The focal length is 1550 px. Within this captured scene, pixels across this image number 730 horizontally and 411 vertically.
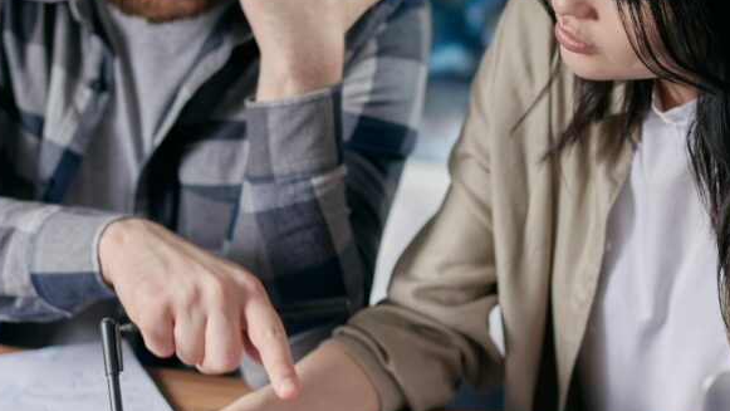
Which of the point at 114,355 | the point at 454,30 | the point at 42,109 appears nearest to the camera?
the point at 114,355

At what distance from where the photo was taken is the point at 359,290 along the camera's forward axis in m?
1.68

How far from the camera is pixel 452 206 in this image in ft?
5.00

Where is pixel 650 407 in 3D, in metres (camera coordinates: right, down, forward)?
(0.28, 0.20, 1.52)

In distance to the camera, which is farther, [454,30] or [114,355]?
[454,30]

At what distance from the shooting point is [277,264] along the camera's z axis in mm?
1605

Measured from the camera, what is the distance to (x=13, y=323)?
176cm

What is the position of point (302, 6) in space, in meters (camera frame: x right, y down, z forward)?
(-0.06, -0.20, 1.58)

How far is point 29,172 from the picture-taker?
177 centimetres

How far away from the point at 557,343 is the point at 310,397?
0.30 metres

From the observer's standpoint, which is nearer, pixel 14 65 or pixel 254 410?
pixel 254 410

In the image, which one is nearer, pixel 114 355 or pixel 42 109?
pixel 114 355

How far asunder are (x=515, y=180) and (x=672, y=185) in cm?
15

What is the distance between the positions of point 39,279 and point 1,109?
31 centimetres

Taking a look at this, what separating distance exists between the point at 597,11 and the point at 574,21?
0.02 meters

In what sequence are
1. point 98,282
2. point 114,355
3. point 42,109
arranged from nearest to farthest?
1. point 114,355
2. point 98,282
3. point 42,109

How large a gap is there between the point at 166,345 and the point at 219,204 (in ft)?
1.24

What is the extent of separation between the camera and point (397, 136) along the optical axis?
171 cm

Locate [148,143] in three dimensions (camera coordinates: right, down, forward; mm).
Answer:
(-239, -68, 1719)

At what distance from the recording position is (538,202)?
148 centimetres

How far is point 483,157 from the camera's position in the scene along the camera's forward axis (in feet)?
4.98

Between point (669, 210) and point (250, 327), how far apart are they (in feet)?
1.39

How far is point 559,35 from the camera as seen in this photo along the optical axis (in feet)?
4.35
